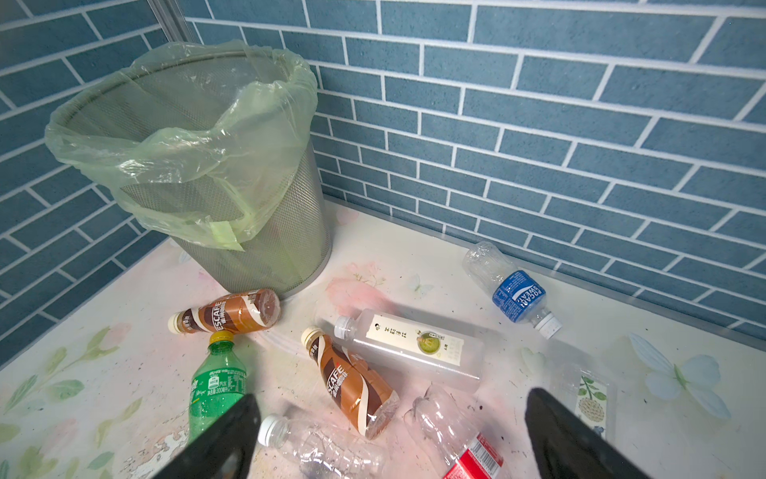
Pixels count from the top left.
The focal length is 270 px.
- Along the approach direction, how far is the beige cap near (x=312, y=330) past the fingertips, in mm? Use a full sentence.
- The fingertips would come level with the beige cap near (x=312, y=330) after a forward move of 247 mm.
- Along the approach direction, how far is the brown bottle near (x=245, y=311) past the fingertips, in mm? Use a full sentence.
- The fingertips would come level with the brown bottle near (x=245, y=311) after a forward move of 253 mm.
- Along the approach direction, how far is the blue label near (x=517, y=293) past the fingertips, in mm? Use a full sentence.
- The fingertips would come level with the blue label near (x=517, y=293) after a forward move of 259 mm.
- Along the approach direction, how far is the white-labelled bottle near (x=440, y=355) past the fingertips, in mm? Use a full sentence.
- The fingertips would come level with the white-labelled bottle near (x=440, y=355) after a forward move of 190 mm.
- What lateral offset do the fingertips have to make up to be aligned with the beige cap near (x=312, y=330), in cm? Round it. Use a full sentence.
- Lining my fingers up with the beige cap near (x=312, y=330) takes a sideways move of 11 cm left.
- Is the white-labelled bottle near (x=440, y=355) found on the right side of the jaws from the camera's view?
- yes
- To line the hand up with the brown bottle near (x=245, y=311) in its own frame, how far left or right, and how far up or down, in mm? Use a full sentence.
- The sideways and vertical offset from the gripper's axis to the brown bottle near (x=245, y=311) is 205 mm left and 162 mm down.
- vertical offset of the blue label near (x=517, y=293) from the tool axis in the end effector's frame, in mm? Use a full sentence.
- The TCP, moving up or down in the gripper's own frame to center on the blue label near (x=517, y=293), needs to go 139 mm down.
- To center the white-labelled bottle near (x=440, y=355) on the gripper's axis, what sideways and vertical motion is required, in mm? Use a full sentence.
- To center the white-labelled bottle near (x=440, y=355) on the tool axis, the gripper moves 68 mm right and 179 mm down.
